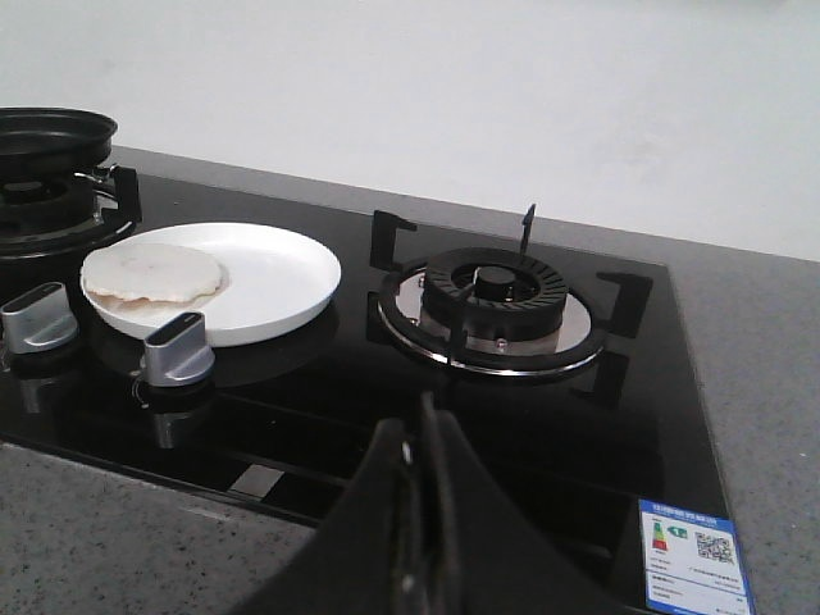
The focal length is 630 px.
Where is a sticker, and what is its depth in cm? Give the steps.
Pixel: (692, 557)
Opposite edges: (642, 557), (741, 557)
Apparent span = 741 − 642 = 99 px
Real span ≈ 4.8 cm
Distance = focal length × real span ÷ apparent span = 630 × 4.8 ÷ 99 = 30.5 cm
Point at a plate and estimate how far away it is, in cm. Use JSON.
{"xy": [276, 274], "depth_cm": 51.7}
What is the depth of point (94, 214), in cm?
57.9
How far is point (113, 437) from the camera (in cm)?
34.0
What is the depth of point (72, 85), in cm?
81.5
